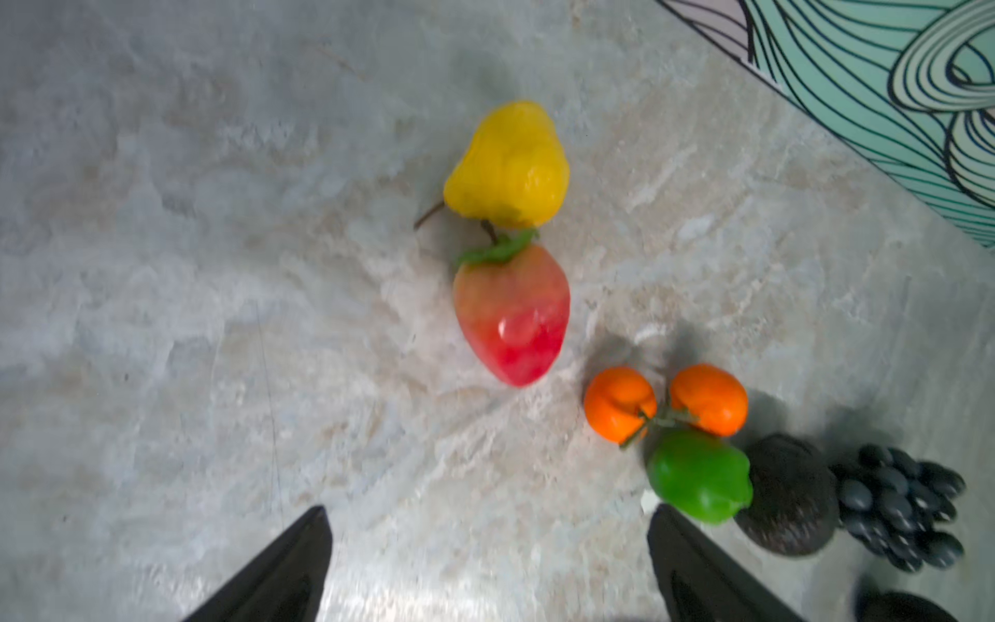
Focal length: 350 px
To push the yellow fruit at (509,180) away from the dark avocado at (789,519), should I put my hand on the left or right side of the yellow fruit at (509,180), as seen from the camera? Return JSON.
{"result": "right"}
To help someone find the yellow fruit at (509,180), should I tell them to look left of the dark avocado in the image? Return JSON.
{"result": "yes"}
Rejecting the object shown higher in the frame, which of the yellow fruit at (509,180) or the dark avocado would be chosen? Return JSON.
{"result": "the dark avocado"}
After a quarter turn clockwise of the image, which of the dark avocado or the yellow fruit at (509,180) lies closer to the right edge? Return JSON.
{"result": "the yellow fruit"}
